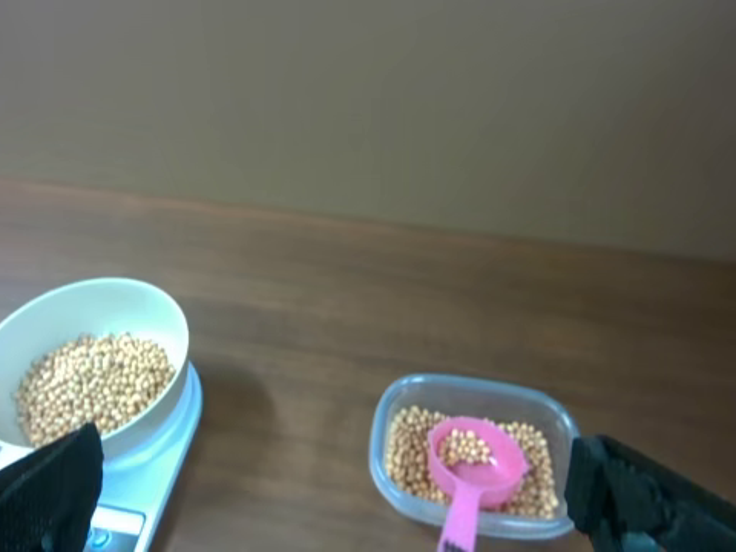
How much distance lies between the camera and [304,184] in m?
0.662

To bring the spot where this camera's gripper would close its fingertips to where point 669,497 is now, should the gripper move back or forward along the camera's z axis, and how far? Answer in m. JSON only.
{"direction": "back", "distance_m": 0.022}

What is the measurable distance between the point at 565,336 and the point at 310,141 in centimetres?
37.7

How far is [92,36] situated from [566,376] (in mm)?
645

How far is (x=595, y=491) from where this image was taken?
9.1 centimetres

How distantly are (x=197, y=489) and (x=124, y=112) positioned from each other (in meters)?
0.468

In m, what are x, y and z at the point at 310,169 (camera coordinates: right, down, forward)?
(-0.075, -0.138, 0.644)

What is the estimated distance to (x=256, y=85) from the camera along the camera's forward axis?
570 mm

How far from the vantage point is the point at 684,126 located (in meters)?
0.552

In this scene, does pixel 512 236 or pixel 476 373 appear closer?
pixel 476 373

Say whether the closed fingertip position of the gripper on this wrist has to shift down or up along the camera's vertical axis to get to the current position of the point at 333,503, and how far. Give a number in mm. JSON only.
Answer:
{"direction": "down", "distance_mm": 158}

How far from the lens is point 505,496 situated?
375mm

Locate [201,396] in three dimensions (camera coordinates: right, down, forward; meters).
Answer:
(-0.157, 0.114, 0.461)

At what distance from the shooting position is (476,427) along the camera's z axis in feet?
1.402

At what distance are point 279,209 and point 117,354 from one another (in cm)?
32.0

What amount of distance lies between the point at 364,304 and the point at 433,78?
26.1 centimetres

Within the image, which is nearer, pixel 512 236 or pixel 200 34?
pixel 200 34

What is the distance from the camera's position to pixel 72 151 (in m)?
0.665

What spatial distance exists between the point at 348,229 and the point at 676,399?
418 millimetres

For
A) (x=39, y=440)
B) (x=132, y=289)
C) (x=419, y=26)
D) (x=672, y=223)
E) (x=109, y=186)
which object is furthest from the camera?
(x=109, y=186)

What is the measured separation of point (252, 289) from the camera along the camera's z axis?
0.586 meters

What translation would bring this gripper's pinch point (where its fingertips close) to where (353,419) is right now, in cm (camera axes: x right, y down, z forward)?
(-0.9, 10.2, 38.0)

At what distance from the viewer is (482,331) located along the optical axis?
0.562 metres

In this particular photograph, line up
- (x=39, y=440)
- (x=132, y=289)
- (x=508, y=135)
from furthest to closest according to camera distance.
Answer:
1. (x=508, y=135)
2. (x=132, y=289)
3. (x=39, y=440)

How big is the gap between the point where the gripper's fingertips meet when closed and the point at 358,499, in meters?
0.363

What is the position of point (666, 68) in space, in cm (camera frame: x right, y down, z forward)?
(30.0, -21.0, 51.2)

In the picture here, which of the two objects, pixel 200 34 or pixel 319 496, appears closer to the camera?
pixel 319 496
